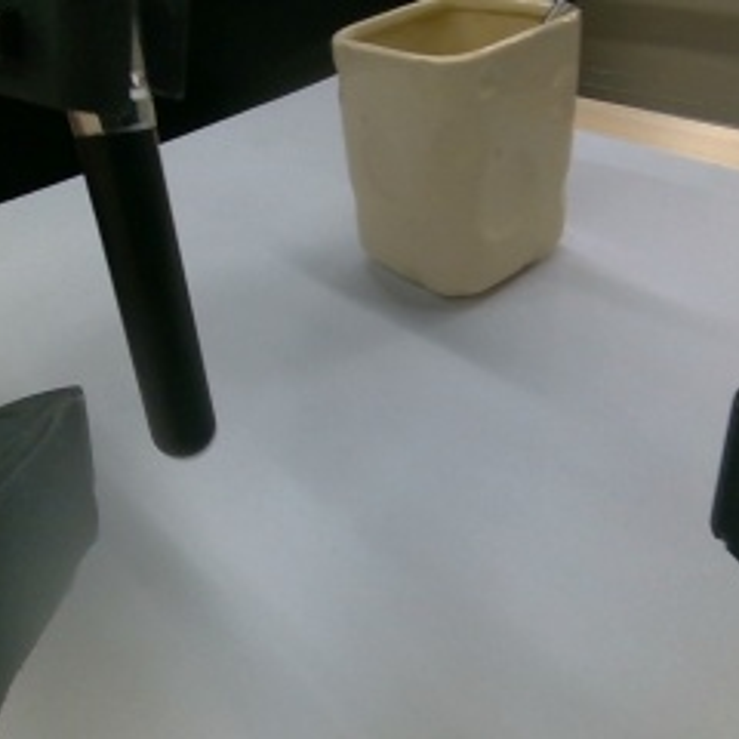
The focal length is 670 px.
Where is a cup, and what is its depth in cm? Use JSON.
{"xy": [457, 69], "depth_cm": 23.8}
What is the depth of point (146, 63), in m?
0.143
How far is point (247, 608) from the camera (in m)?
0.204
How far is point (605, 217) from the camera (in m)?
0.348
